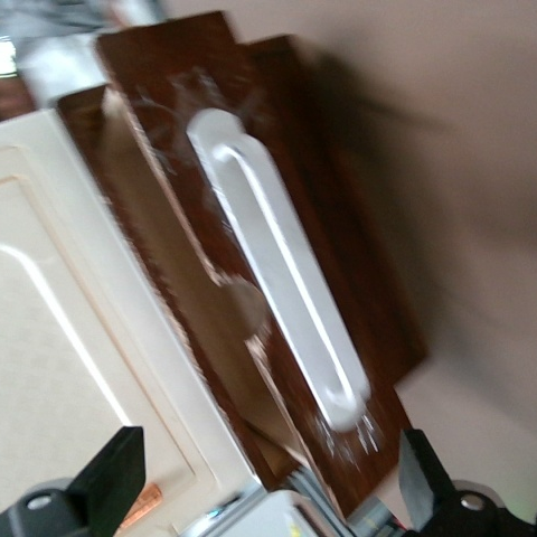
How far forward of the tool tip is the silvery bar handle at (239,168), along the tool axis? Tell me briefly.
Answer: 9.3cm in the pointing direction.
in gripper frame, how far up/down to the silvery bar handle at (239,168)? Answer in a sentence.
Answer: You'd move 9.7cm up.
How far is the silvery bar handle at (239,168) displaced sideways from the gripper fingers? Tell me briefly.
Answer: About 2.1cm left.
